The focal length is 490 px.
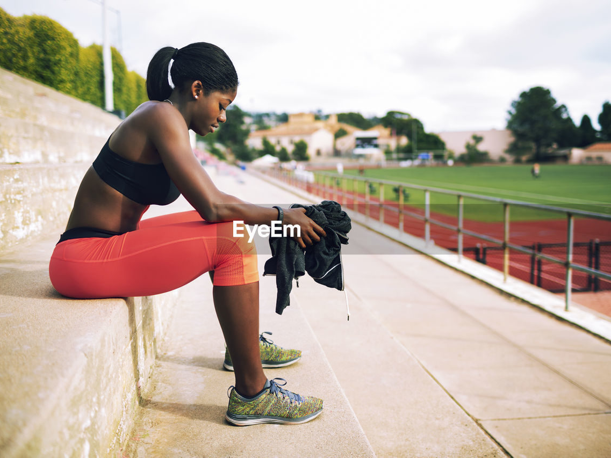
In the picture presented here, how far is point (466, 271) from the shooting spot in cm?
552

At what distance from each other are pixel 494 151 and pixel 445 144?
24.3ft

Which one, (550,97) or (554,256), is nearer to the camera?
(554,256)

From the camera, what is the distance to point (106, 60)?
38.5 feet

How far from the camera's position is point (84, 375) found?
1.13 m

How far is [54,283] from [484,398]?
2.17 meters

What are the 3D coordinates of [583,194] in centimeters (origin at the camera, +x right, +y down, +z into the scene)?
(1411, -174, 2439)

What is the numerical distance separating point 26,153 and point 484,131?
256ft

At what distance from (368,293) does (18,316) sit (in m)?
3.57

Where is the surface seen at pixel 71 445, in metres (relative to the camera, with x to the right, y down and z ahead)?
(-0.48, 0.44, 1.01)

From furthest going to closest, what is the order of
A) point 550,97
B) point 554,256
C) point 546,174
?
point 550,97, point 546,174, point 554,256

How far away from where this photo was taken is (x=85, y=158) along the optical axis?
5.31 meters

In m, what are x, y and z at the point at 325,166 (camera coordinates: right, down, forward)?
(2.65, -8.11, 63.01)

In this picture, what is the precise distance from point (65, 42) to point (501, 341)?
27.3 ft

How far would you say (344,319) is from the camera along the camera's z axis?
3548 mm

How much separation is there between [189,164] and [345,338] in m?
2.01

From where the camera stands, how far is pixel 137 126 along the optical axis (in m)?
1.56

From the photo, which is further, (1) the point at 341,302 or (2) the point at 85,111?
(2) the point at 85,111

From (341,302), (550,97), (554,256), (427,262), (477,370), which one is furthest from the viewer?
(550,97)

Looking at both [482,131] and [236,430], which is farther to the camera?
[482,131]

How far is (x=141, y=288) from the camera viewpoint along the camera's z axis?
155 centimetres

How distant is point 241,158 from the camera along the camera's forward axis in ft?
217

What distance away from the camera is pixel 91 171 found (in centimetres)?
164
